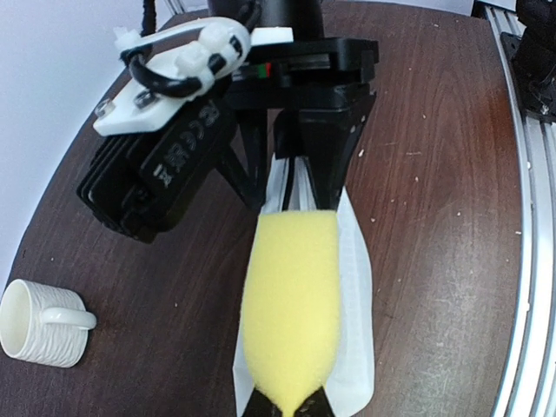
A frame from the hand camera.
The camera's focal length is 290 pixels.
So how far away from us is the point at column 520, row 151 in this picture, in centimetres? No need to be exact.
26 centimetres, roughly.

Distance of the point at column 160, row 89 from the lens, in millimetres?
The camera is 66 millimetres from the point at column 160, row 89.

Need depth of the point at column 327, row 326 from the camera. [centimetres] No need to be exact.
Roughly 8 centimetres.

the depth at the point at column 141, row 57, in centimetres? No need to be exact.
Its depth is about 8 centimetres.

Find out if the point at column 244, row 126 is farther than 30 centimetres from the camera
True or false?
False.

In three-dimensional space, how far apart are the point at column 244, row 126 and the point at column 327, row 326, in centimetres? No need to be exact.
That's roughly 13 centimetres.

